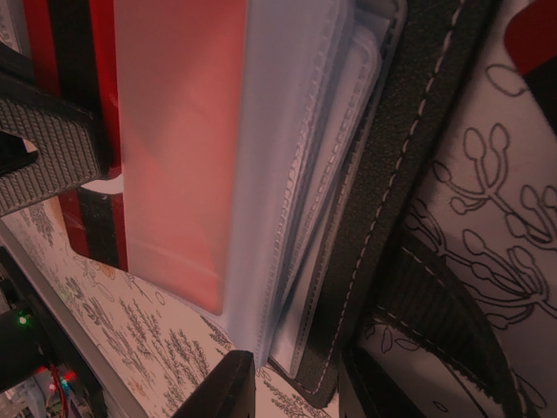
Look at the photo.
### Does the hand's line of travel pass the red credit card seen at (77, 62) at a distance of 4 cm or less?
nope

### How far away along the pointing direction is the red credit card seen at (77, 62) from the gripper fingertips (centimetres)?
2.5 cm

